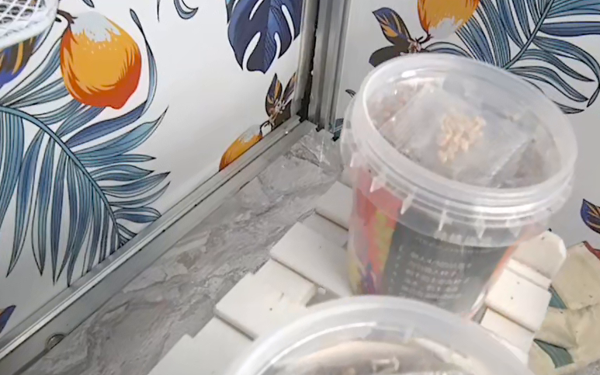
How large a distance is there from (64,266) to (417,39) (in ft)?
1.53

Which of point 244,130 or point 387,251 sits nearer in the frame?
point 387,251

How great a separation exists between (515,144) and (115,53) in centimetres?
40.2

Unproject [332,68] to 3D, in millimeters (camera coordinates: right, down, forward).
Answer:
(51, -151, 748)

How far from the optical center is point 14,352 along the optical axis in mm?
467

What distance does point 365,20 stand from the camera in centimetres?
69.8

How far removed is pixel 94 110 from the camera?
0.48 m

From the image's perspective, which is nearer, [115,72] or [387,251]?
[387,251]

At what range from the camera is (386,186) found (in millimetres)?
139

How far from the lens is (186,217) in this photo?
0.60 meters

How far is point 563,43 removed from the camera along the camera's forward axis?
1.830 ft

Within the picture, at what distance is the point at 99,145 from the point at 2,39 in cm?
26.9

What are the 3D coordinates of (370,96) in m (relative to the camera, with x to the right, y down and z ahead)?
(0.022, -0.025, 0.158)

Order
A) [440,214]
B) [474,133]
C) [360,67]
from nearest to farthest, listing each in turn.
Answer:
[440,214], [474,133], [360,67]

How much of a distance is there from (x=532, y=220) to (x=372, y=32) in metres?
0.60

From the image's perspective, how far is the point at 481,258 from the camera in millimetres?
145

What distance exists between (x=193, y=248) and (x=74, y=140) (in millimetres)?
152

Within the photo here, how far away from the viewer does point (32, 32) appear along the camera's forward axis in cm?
24.9

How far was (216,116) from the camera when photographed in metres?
0.64

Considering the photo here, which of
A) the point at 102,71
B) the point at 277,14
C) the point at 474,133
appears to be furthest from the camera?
the point at 277,14

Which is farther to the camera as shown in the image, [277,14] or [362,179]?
[277,14]

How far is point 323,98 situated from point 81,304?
42.4 cm

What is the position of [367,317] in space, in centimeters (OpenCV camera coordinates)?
(1.4, 2.5, 10.5)
